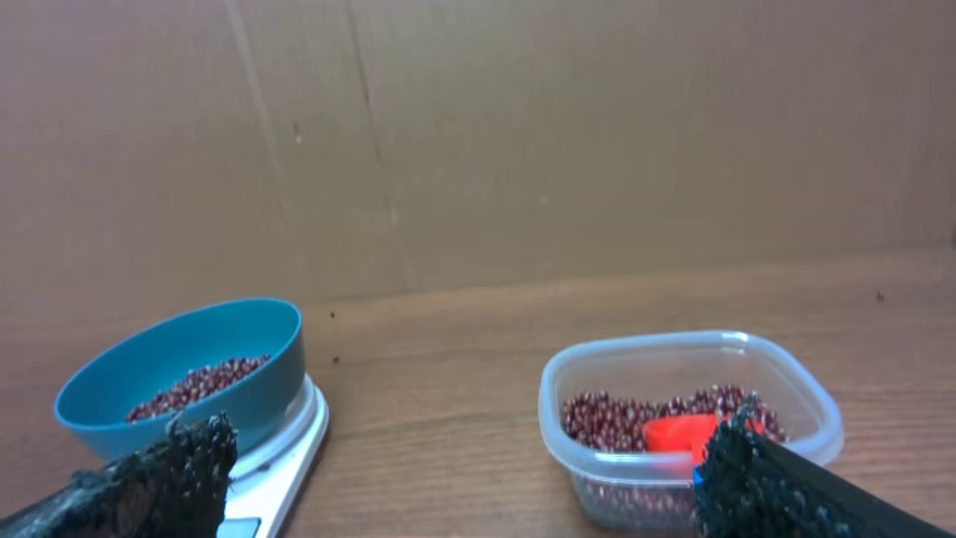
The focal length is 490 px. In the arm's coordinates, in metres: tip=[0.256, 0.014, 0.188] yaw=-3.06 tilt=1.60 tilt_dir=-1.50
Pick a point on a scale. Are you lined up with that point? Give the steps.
Scale: at (271, 471)
Going straight down, the gripper lands: below the picture
Offset right in the picture ≈ -0.172 m
Offset up in the picture ≈ 0.187 m
Picture right, in the arm's axes = (cos(yaw), sin(yaw)) = (cos(-3.06), sin(-3.06)) = (-0.997, -0.082)
Picture up, in the arm's axes = (-sin(yaw), cos(yaw)) = (0.082, -0.997)
Move = offset right × picture right + offset up × picture up = -0.172 × (-0.997, -0.082) + 0.187 × (0.082, -0.997) = (0.187, -0.172) m
Target = tip + move = (0.256, 0.014) + (0.187, -0.172) = (0.443, -0.158) m
Distance to move = √(0.187² + (-0.172)²) = 0.254 m
Lined up (within 0.02 m)? 0.254 ≥ 0.02, so no
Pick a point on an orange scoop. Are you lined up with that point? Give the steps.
Orange scoop: at (675, 434)
Going straight down, the gripper lands: below the picture
Offset right in the picture ≈ 0.099 m
Offset up in the picture ≈ 0.149 m
Picture right, in the arm's axes = (cos(yaw), sin(yaw)) = (cos(-3.06), sin(-3.06)) = (-0.997, -0.082)
Picture up, in the arm's axes = (-sin(yaw), cos(yaw)) = (0.082, -0.997)
Move = offset right × picture right + offset up × picture up = 0.099 × (-0.997, -0.082) + 0.149 × (0.082, -0.997) = (-0.086, -0.157) m
Target = tip + move = (0.256, 0.014) + (-0.086, -0.157) = (0.170, -0.143) m
Distance to move = √((-0.086)² + (-0.157)²) = 0.179 m
Lined up (within 0.02 m)? 0.179 ≥ 0.02, so no
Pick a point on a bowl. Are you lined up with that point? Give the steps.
Bowl: at (247, 328)
Going straight down, the gripper lands: below the picture
Offset right in the picture ≈ -0.227 m
Offset up in the picture ≈ 0.308 m
Picture right, in the arm's axes = (cos(yaw), sin(yaw)) = (cos(-3.06), sin(-3.06)) = (-0.997, -0.082)
Picture up, in the arm's axes = (-sin(yaw), cos(yaw)) = (0.082, -0.997)
Move = offset right × picture right + offset up × picture up = -0.227 × (-0.997, -0.082) + 0.308 × (0.082, -0.997) = (0.252, -0.288) m
Target = tip + move = (0.256, 0.014) + (0.252, -0.288) = (0.508, -0.274) m
Distance to move = √(0.252² + (-0.288)²) = 0.383 m
Lined up (within 0.02 m)? 0.383 ≥ 0.02, so no
